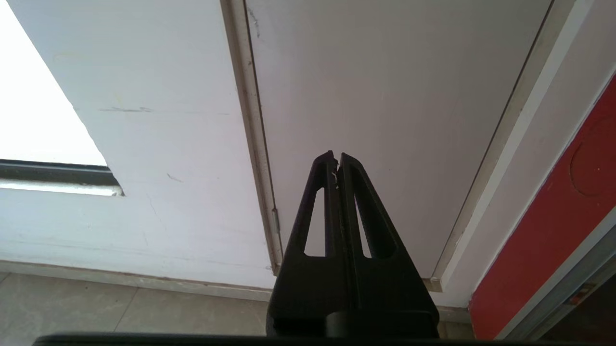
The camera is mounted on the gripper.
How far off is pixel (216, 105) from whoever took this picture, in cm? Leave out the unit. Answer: 70.8
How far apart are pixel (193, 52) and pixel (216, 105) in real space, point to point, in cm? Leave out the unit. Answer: 12.1
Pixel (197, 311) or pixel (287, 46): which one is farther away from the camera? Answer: pixel (197, 311)
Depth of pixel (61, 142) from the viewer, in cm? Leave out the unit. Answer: 89.1
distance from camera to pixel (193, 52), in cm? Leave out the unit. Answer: 62.9
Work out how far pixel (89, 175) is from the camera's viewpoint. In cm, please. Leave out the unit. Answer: 95.6
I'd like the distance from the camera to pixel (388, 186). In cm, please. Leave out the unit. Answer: 82.5
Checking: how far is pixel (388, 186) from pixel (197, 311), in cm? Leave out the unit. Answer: 97.6
